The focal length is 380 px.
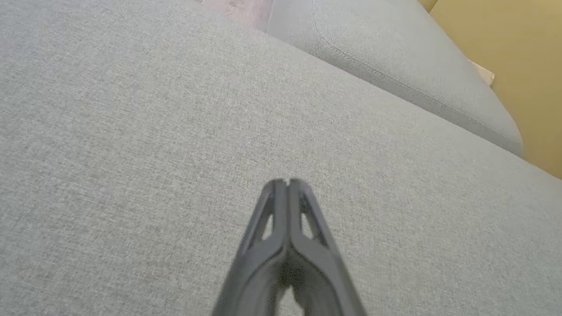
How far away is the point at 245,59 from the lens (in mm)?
356

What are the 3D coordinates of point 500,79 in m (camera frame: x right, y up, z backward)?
(0.609, 0.219, -1.028)

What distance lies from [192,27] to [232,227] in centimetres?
23.1

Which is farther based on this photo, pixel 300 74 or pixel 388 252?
pixel 300 74

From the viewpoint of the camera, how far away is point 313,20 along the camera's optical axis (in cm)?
73.3

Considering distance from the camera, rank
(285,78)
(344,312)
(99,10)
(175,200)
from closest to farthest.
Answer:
(344,312) < (175,200) < (99,10) < (285,78)

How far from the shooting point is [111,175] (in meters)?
0.20

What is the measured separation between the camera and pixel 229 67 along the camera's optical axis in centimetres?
32.9

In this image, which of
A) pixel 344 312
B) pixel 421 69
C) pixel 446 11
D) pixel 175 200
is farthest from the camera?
pixel 446 11

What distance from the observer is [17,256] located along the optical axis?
0.15 m

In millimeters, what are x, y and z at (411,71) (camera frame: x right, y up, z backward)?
(249, 165, -713)

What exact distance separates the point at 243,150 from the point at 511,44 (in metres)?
1.09

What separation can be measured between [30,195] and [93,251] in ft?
0.13

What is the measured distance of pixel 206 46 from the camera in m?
0.34

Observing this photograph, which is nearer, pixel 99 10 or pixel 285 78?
pixel 99 10

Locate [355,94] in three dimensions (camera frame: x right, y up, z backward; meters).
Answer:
(0.082, 0.070, -0.415)

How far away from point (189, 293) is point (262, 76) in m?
0.22

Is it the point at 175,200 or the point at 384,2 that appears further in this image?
the point at 384,2

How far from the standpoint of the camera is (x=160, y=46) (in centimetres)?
30.5

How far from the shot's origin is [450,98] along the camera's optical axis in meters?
0.73

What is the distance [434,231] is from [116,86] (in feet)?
0.82

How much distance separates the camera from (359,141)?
0.33 metres
